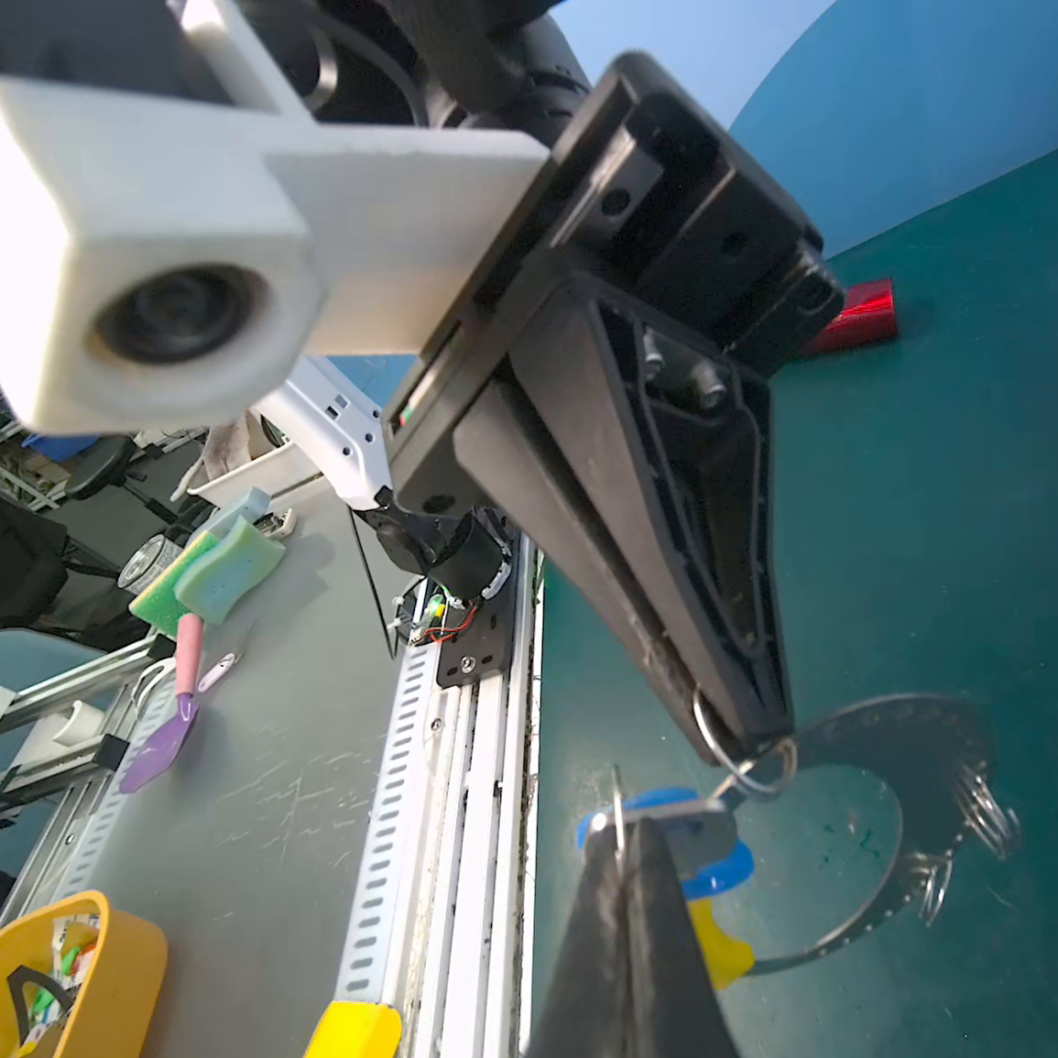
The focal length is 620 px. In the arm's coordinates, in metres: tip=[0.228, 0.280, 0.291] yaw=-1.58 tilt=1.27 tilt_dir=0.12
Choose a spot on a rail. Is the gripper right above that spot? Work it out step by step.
Rail: at (454, 809)
Where the gripper would land: (854, 1041)
Offset right in the picture ≈ -0.246 m
Offset up in the picture ≈ 0.136 m
Picture right, in the arm's axes = (cos(yaw), sin(yaw)) = (cos(-1.58), sin(-1.58)) = (-0.009, -1.000)
Picture up, in the arm's axes = (-sin(yaw), cos(yaw)) = (1.000, -0.009)
Move = offset right × picture right + offset up × picture up = -0.246 × (-0.009, -1.000) + 0.136 × (1.000, -0.009) = (0.138, 0.245) m
New position = tip + move = (0.228, 0.280) + (0.138, 0.245) = (0.366, 0.525) m
Distance to move = √(0.138² + 0.245²) = 0.281 m
Lined up (within 0.02 m)? 0.281 ≥ 0.02, so no
